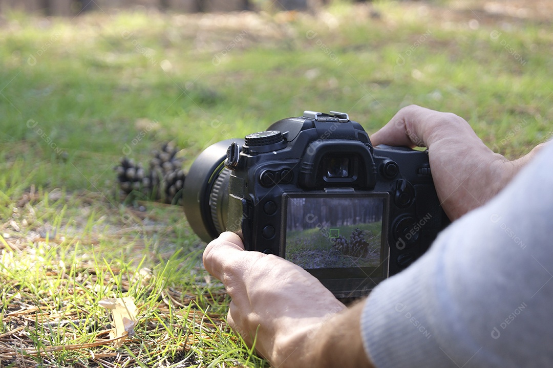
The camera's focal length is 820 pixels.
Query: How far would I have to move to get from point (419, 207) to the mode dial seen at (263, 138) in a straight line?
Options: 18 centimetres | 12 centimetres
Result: 12 centimetres
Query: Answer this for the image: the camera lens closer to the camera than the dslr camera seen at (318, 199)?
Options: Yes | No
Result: No
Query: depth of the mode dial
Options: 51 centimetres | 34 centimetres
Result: 51 centimetres
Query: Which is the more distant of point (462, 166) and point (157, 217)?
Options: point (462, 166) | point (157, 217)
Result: point (157, 217)
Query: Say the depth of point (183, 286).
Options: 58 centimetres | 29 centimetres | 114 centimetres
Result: 58 centimetres
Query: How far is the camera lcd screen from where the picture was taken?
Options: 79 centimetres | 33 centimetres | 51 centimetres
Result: 51 centimetres
